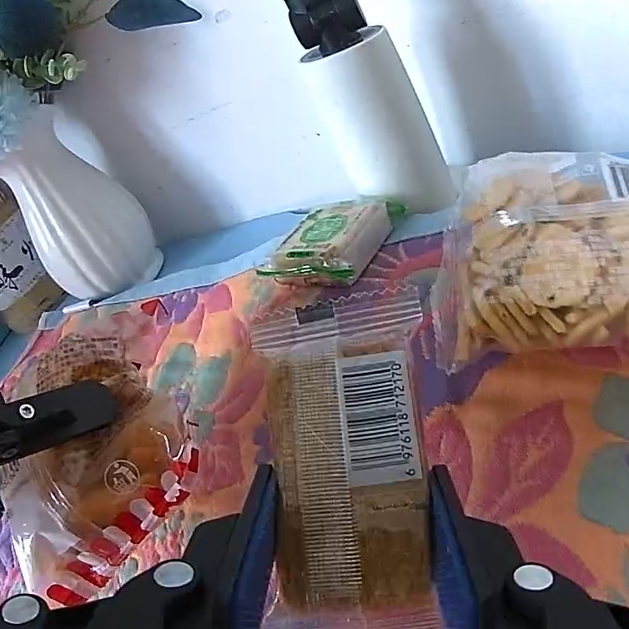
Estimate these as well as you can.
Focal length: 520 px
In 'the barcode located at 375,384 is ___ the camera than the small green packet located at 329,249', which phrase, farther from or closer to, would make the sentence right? closer to
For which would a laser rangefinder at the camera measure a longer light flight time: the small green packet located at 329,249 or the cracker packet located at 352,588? the small green packet
